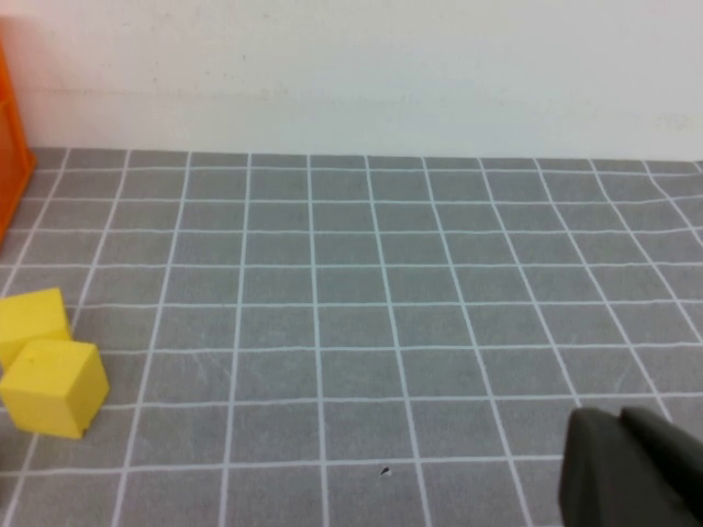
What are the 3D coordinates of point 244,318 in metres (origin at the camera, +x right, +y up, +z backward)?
(-0.068, -0.026, -0.428)

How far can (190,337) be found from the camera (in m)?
0.41

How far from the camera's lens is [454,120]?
1.881 ft

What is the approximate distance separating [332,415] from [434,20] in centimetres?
31.9

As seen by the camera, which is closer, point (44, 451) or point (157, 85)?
point (44, 451)

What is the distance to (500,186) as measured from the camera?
1.860 feet

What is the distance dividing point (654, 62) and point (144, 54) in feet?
1.34

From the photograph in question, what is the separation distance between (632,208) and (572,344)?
18.3 centimetres

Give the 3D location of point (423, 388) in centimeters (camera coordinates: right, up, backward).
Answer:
(4.4, -6.5, -39.3)

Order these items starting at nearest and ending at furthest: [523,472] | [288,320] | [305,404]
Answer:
[523,472]
[305,404]
[288,320]

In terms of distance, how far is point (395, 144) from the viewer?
0.59 metres

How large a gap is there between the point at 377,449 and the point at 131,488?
0.13 m

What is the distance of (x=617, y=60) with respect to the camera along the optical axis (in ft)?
1.78

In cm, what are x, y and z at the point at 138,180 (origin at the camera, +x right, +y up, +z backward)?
(-17.0, 7.9, -53.9)

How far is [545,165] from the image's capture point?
59.5cm

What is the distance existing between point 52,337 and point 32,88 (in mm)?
275

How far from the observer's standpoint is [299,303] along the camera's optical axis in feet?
1.45

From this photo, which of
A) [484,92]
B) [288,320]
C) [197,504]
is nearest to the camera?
[197,504]

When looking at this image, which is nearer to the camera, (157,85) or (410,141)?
(157,85)

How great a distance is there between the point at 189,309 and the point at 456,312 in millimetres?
175

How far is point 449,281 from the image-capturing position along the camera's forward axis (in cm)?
46.9

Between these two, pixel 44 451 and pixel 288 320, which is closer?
pixel 44 451

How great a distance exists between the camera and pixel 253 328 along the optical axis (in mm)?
421
